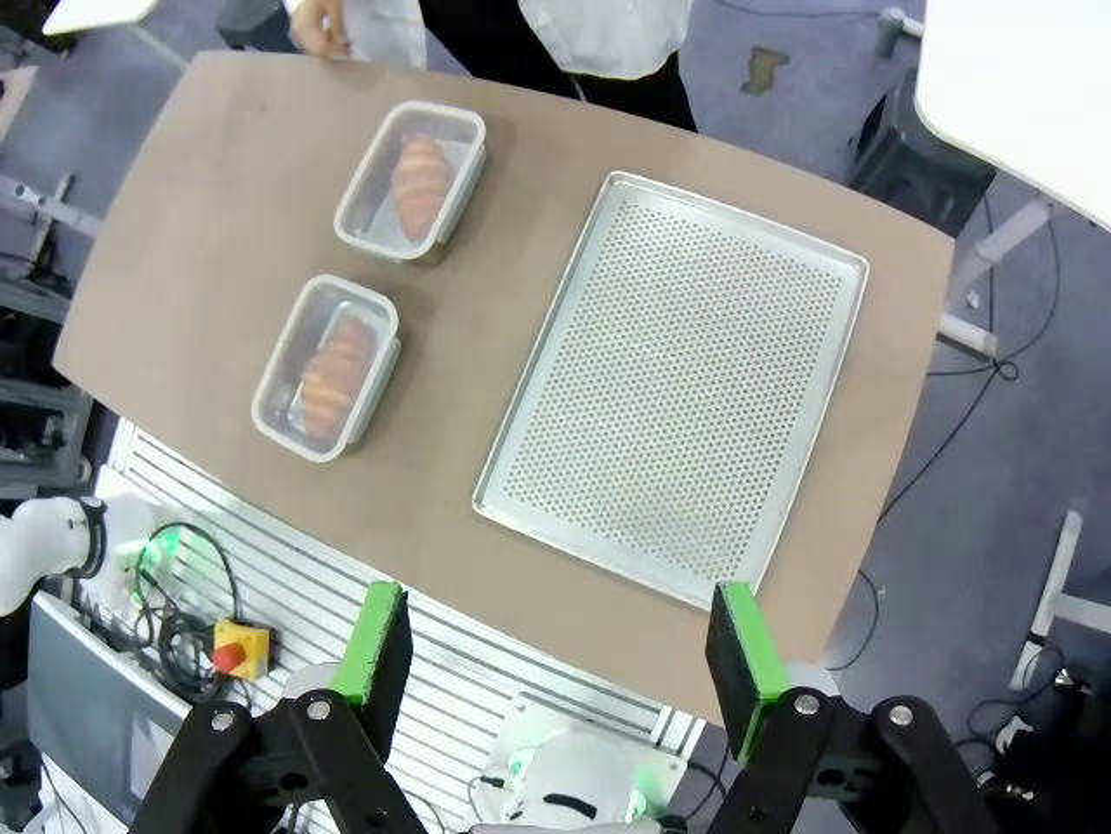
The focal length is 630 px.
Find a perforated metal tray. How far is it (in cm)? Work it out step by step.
Position in the image: (677, 376)
Opposite edges: (541, 333), (813, 446)
Apparent size = √((813 − 541)² + (446 − 333)²) = 295 px
Real size ≈ 31.0 cm
Distance = focal length × real size ÷ apparent size = 630 × 31.0 ÷ 295 = 66.2 cm
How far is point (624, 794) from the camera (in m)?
0.661
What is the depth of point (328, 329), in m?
0.710
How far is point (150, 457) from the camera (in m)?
0.909
